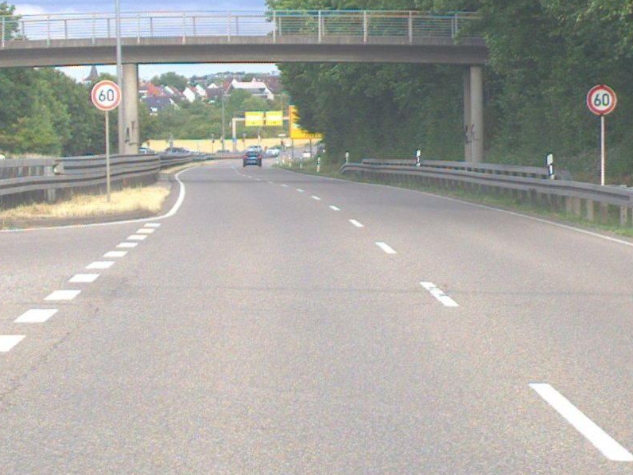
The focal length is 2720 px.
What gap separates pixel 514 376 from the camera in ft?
57.4

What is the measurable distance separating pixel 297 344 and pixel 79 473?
25.3ft

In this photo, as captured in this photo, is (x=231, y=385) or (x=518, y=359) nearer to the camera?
(x=231, y=385)

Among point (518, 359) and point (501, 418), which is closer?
point (501, 418)

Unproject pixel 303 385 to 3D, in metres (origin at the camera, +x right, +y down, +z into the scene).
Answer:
(-0.08, 0.90, 16.71)

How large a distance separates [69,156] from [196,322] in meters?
42.6

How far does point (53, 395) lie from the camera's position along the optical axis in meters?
16.1

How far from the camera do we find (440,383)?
17046mm

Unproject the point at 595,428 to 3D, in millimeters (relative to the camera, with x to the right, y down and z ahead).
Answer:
(1471, 997, 14417)

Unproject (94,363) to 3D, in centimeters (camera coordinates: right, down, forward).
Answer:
(-151, 85, 1850)

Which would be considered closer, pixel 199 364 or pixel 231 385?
pixel 231 385

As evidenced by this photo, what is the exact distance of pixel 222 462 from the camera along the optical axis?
1278 cm

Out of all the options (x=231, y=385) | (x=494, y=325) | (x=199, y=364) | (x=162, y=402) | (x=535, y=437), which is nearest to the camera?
(x=535, y=437)

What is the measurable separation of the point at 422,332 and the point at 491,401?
5.49 meters

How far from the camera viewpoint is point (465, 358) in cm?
1890

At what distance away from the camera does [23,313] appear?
23567mm

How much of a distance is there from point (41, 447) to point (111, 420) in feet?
3.97

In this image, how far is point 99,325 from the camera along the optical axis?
2177 cm

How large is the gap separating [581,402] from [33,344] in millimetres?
5451

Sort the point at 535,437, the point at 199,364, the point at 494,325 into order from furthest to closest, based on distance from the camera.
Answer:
the point at 494,325
the point at 199,364
the point at 535,437

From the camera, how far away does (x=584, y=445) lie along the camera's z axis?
44.8 feet

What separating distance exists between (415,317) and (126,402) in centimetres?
756

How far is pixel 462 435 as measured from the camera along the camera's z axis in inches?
552
